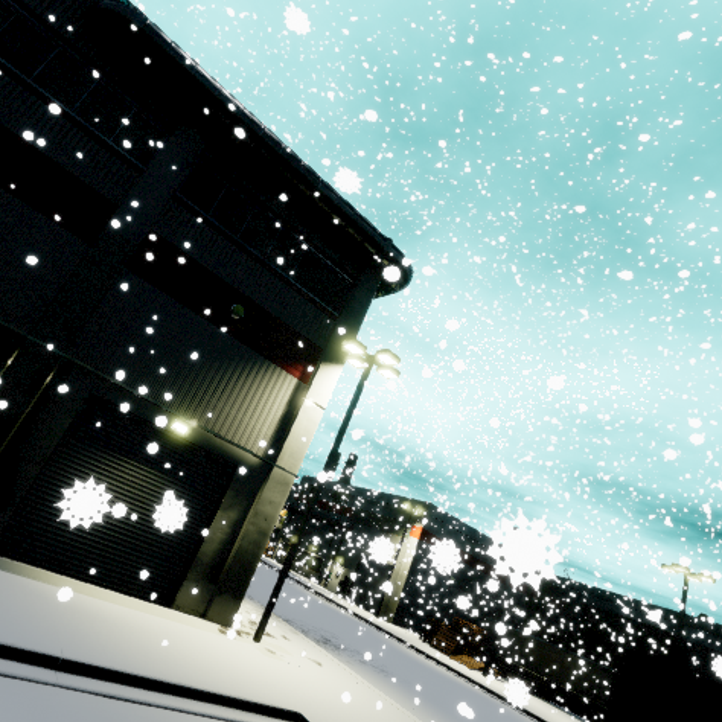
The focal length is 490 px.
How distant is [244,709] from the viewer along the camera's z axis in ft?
30.8

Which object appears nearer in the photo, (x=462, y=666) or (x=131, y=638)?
(x=131, y=638)

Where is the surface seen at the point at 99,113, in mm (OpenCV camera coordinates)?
(-7639, -7216, 13714)

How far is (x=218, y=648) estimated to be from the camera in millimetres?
12042

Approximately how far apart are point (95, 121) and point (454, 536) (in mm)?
45763

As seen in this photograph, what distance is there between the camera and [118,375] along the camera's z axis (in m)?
8.94

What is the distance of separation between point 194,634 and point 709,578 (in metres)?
27.9

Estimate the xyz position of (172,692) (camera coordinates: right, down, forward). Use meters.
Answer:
(-3.39, 5.91, 8.60)

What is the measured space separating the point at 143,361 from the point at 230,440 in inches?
140

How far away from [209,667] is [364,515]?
1719 inches

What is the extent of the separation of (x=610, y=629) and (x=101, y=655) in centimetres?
4286

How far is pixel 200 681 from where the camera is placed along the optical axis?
9171 mm

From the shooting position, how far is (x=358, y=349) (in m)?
17.4

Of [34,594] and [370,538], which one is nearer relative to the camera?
[34,594]

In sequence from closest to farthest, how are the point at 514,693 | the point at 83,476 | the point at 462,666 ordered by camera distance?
the point at 514,693, the point at 83,476, the point at 462,666

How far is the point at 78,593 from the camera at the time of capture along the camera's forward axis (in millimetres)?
11276

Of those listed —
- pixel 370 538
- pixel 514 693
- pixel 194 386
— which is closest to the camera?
pixel 514 693

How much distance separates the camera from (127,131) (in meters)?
14.2

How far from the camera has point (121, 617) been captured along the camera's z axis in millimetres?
10923

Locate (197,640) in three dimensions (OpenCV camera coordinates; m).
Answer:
(-4.07, 6.87, 11.87)

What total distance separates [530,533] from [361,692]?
16035mm

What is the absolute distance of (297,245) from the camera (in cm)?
1759

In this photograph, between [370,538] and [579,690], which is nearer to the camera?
[579,690]
